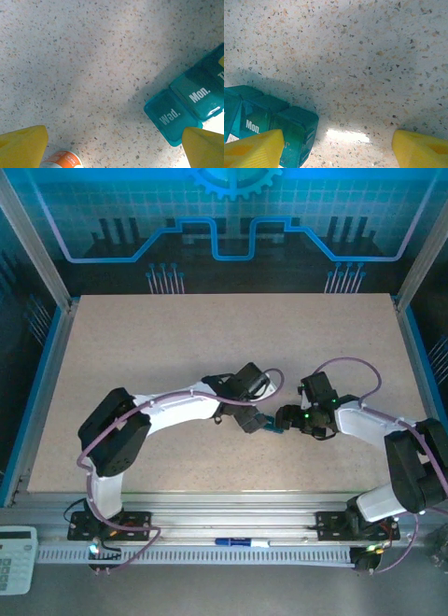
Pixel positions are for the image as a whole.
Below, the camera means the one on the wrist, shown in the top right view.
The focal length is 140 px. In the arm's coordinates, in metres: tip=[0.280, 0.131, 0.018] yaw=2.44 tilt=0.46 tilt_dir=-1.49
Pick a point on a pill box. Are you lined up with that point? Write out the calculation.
Pill box: at (276, 119)
Where the gripper would land: (343, 129)
Error right in the image ≈ -0.042 m
Error up in the image ≈ 0.011 m
Image right, in the arm's axes = (cos(yaw), sin(yaw)) = (cos(2.44), sin(2.44)) = (-0.764, 0.645)
Image up, in the arm's axes = (-sin(yaw), cos(yaw)) = (-0.645, -0.764)
Move = error right · image right + error up · image up = -0.042 · (-0.764, 0.645) + 0.011 · (-0.645, -0.764) = (0.025, -0.035) m
Target = tip + move = (0.280, 0.131) + (0.025, -0.035) = (0.305, 0.096) m
Length of the move = √(0.025² + (-0.035)²) = 0.043 m
Lined up (within 0.02 m)? 0.043 ≥ 0.02, so no
